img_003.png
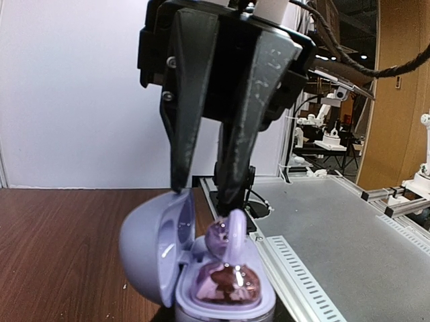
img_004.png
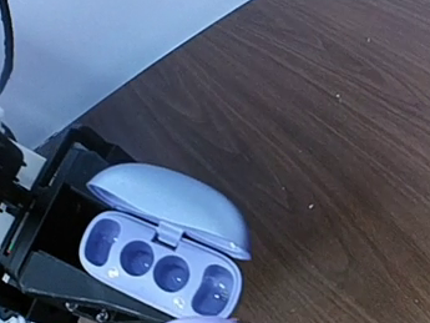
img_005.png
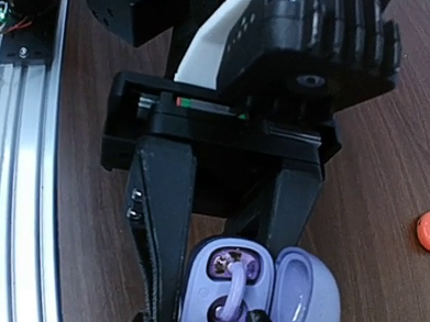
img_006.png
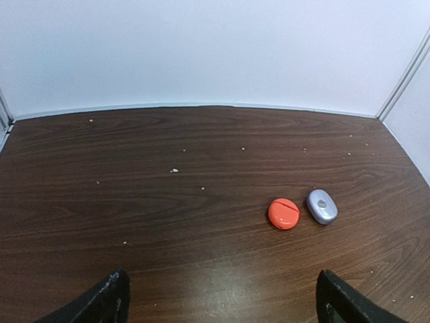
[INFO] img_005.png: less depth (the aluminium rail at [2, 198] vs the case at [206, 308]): The case
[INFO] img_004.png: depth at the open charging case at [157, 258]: 5.8 inches
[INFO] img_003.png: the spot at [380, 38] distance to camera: 82.3 inches
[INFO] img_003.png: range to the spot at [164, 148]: 26.0 inches
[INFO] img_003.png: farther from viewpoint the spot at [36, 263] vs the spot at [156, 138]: The spot at [156, 138]
